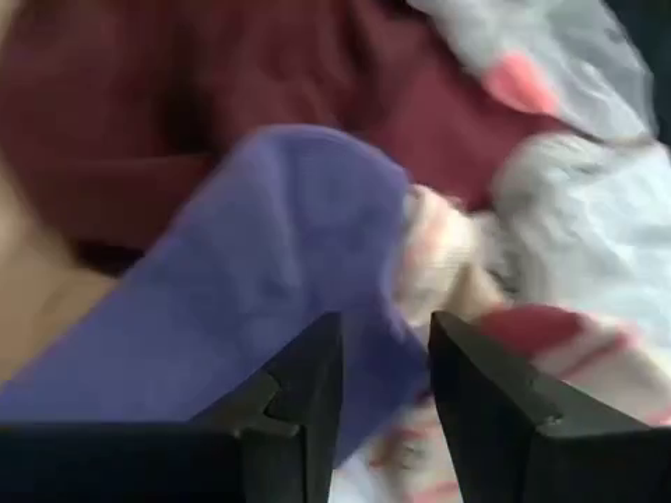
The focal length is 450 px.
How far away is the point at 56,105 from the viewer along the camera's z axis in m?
0.12

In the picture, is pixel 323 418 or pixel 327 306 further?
pixel 327 306

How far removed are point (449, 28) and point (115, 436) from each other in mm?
174

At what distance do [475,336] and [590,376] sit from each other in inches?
1.32

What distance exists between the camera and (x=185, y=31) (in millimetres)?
135

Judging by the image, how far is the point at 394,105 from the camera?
6.23 inches

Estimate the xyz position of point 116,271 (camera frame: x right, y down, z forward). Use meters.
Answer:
(-0.060, 0.006, 0.126)

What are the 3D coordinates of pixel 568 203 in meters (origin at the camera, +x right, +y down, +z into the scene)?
(0.079, -0.016, 0.150)

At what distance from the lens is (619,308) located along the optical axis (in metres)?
0.15

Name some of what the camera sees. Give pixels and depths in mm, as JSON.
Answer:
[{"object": "lavender sock", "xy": [249, 280], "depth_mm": 113}]

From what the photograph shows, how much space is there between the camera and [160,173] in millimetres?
122

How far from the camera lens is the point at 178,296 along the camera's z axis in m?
0.11

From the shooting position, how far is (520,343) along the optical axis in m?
0.11

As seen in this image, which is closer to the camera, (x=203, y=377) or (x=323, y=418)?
(x=323, y=418)

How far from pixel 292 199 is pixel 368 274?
1.11 inches

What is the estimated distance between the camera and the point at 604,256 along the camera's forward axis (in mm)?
148
